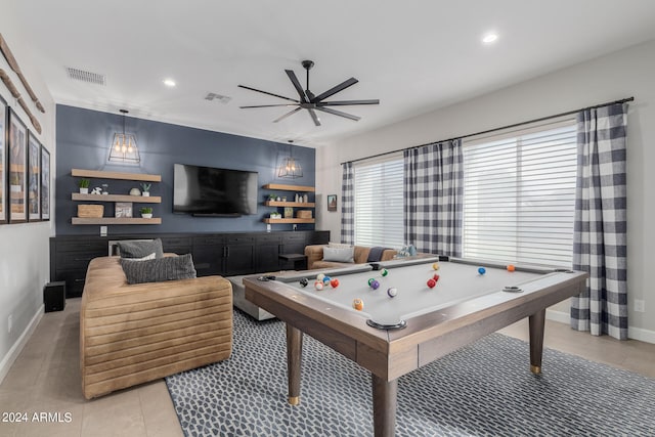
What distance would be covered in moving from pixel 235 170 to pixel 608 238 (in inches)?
218

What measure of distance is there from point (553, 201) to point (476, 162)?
1.09m

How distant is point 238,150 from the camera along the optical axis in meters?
6.25

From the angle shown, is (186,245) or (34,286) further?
(186,245)

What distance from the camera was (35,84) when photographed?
3.40 metres

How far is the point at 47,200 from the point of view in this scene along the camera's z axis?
4.02 metres

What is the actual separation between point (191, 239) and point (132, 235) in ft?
2.81

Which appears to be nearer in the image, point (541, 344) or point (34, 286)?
point (541, 344)

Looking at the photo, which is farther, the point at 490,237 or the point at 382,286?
the point at 490,237

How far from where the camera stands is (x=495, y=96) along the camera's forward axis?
4074 millimetres

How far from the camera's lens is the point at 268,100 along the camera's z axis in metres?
4.45

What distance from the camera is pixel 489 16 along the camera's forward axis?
2.59 meters

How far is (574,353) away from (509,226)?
166cm

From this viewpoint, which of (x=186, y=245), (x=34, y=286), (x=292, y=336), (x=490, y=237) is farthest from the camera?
(x=186, y=245)

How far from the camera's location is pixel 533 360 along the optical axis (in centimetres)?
234

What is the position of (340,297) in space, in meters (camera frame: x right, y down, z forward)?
(0.07, 0.44, 1.75)

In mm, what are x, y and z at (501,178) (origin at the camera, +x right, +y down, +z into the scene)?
(2267, -519, 4074)

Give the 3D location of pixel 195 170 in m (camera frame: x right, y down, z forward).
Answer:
(-2.36, -0.86, 5.62)

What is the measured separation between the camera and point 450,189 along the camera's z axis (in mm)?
4516

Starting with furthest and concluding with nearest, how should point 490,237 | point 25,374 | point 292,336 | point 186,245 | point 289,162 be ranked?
point 289,162, point 186,245, point 490,237, point 25,374, point 292,336

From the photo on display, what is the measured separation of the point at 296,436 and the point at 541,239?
348cm

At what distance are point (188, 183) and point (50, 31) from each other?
294 centimetres

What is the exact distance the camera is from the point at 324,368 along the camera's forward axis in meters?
2.42
